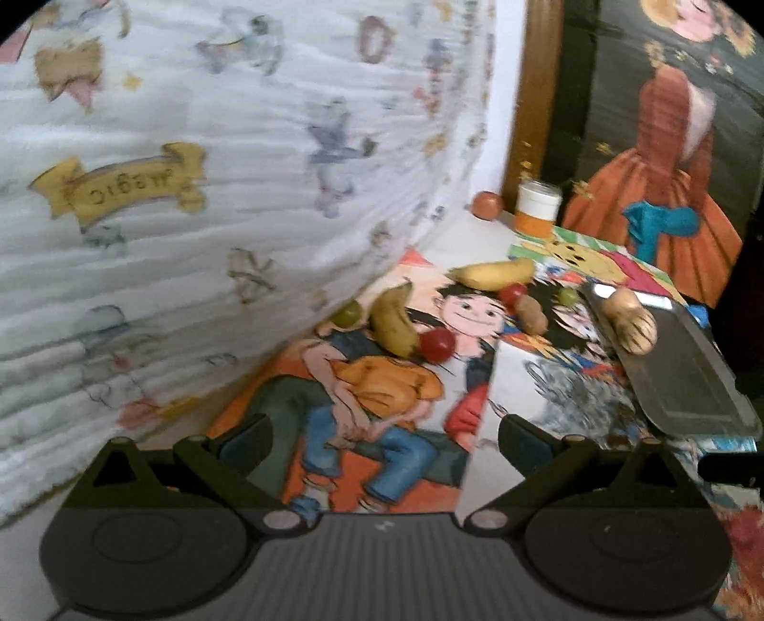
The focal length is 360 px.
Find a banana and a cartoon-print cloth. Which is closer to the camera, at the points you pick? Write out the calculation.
Banana: at (486, 277), depth ≈ 39.9 cm
Cartoon-print cloth: at (210, 171), depth ≈ 12.2 cm
Depths: 12.2 < 39.9
Closer to the camera: cartoon-print cloth
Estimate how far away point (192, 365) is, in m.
0.158
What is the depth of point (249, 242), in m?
0.157
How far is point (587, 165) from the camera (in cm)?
75.1
